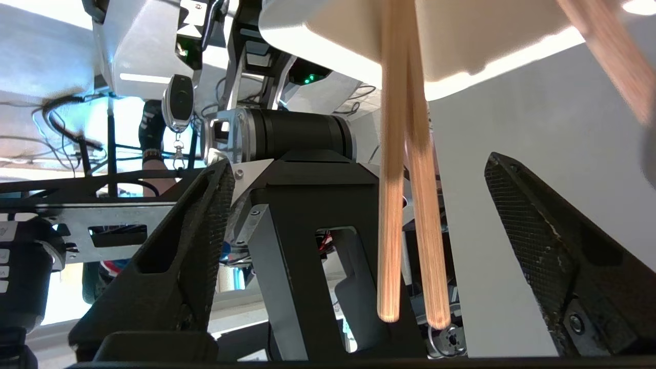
Query: How far into the scene is point x=308, y=213, counting from the camera?
Result: 39.1 cm
Query: camera to point x=288, y=169 longer than camera to point x=319, y=307?
Result: Yes
Query: Relative to point x=22, y=238, how far back does point x=359, y=282 sit?
Result: 12.0 cm
